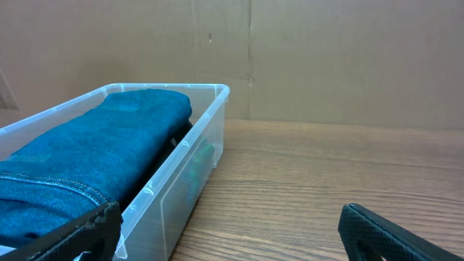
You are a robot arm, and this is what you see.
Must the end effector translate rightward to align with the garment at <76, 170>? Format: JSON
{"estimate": false}
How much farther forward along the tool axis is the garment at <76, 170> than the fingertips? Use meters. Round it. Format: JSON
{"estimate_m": 0.13}
